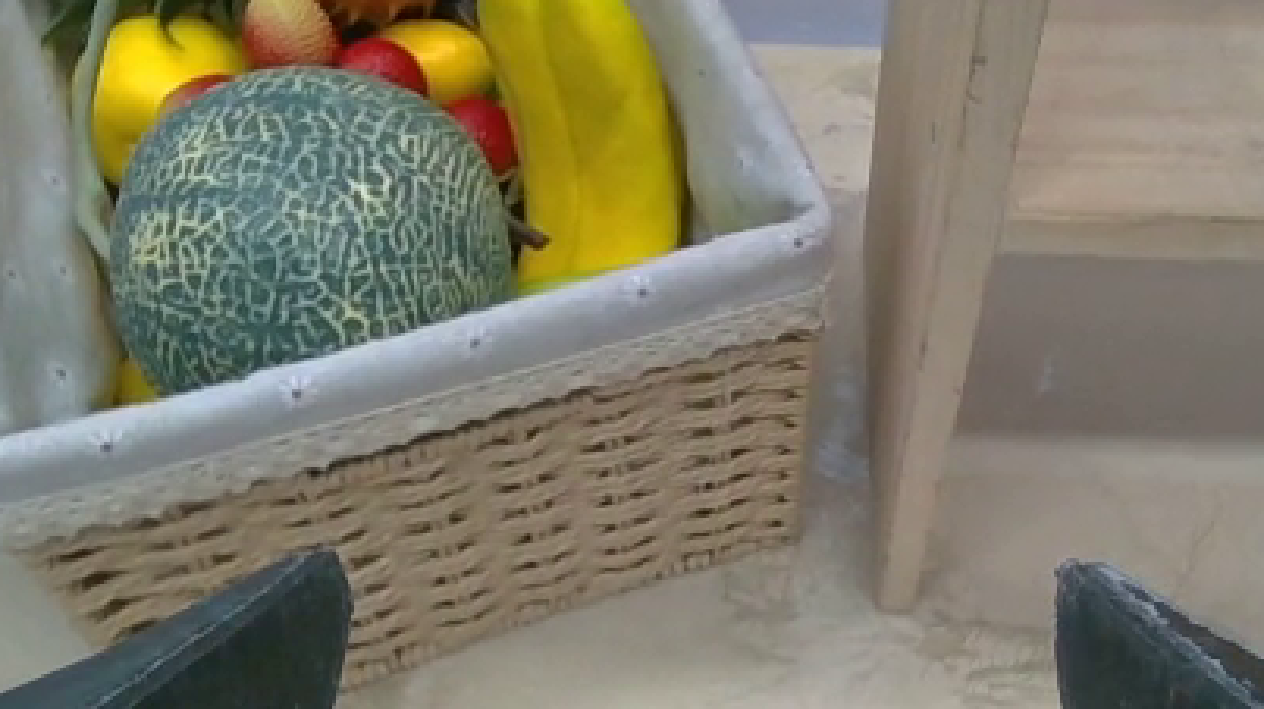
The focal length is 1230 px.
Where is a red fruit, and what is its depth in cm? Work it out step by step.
Position in the image: (286, 29)
Edge pixels: (243, 26), (330, 26)
Span in pixels = 330 - 243 = 87 px
Physical span: about 3.2 cm
Distance from the camera = focal length * physical span / span in pixels = 1230 * 3.2 / 87 = 45.2 cm
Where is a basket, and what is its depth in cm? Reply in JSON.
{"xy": [578, 443], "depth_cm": 39.6}
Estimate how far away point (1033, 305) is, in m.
0.574
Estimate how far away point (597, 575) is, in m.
0.462
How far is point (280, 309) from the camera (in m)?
0.321
